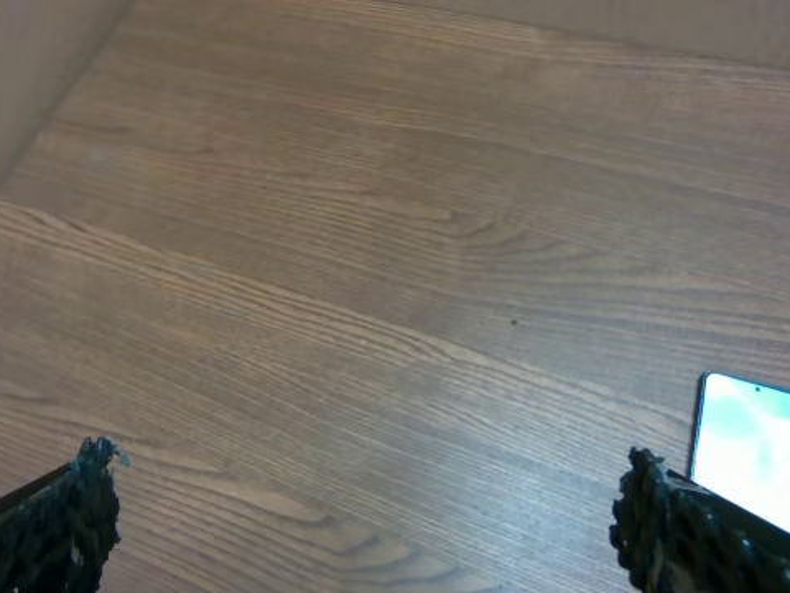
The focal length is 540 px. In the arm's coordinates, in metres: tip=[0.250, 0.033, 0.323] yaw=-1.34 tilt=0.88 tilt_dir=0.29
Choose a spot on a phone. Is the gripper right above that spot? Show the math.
Phone: pixel (751, 453)
Going straight down, the gripper lands at: (402, 526)
Gap right in the image ~ 0.257 m
Gap up in the image ~ 0.049 m
Image right, in the arm's axes = (cos(yaw), sin(yaw)) = (cos(-1.34), sin(-1.34)) = (0.229, -0.973)
Image up, in the arm's axes = (-sin(yaw), cos(yaw)) = (0.973, 0.229)
Move = gap right * image right + gap up * image up = 0.257 * (0.229, -0.973) + 0.049 * (0.973, 0.229) = (0.107, -0.239) m
New position = tip + move = (0.250, 0.033) + (0.107, -0.239) = (0.357, -0.206) m
Distance to move = sqrt(0.107**2 + (-0.239)**2) = 0.262 m
Lined up (within 0.02 m)? 0.262 >= 0.02, so no
